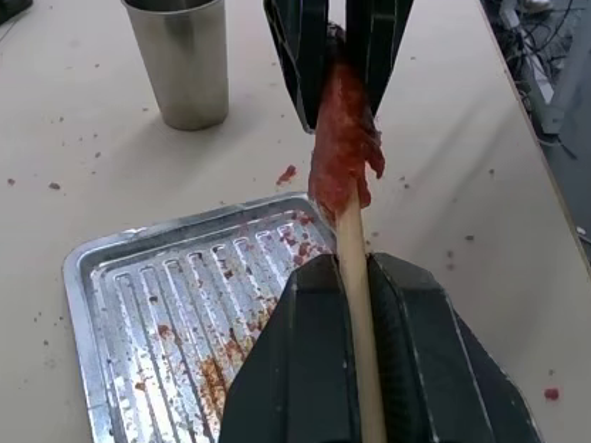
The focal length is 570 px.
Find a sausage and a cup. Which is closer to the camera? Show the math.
Sausage: at (341, 145), depth ≈ 11.8 cm
Cup: at (183, 46), depth ≈ 32.1 cm
Depths: 11.8 < 32.1
Closer to the camera: sausage
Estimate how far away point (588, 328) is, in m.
0.25
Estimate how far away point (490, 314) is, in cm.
26.0
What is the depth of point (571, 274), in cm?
27.5
